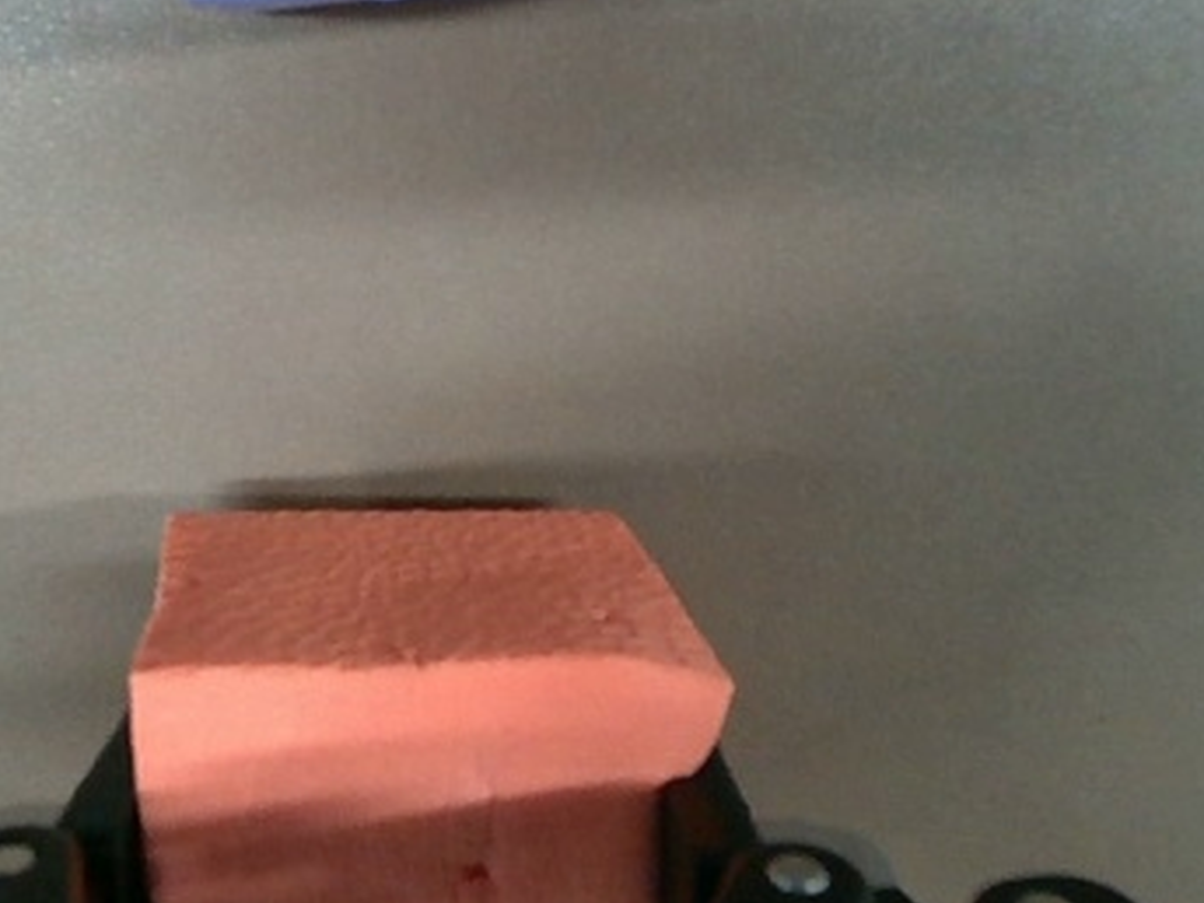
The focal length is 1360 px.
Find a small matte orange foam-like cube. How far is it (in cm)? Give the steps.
Location: (414, 722)
Endpoints: (141, 810), (656, 810)
Span in pixels = 656 - 141 = 515 px
True span ≈ 4.9 cm
Distance from the camera = focal length × true span / span in pixels = 1360 × 4.9 / 515 = 12.9 cm
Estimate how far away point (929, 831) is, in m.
0.213
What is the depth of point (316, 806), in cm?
12.8
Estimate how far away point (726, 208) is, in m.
0.192
